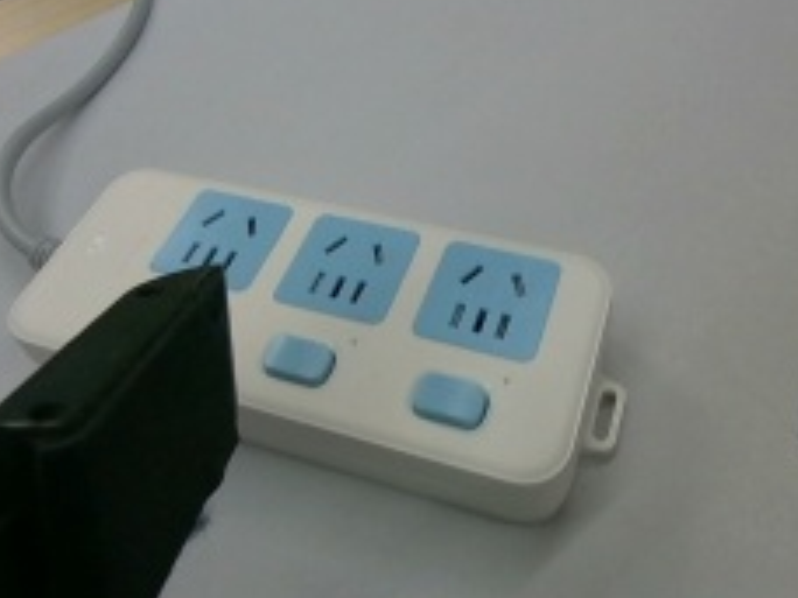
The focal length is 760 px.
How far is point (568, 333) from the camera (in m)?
0.20
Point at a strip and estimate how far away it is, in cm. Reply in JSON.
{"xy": [323, 333], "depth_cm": 20.7}
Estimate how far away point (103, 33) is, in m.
0.36
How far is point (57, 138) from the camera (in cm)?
31.3
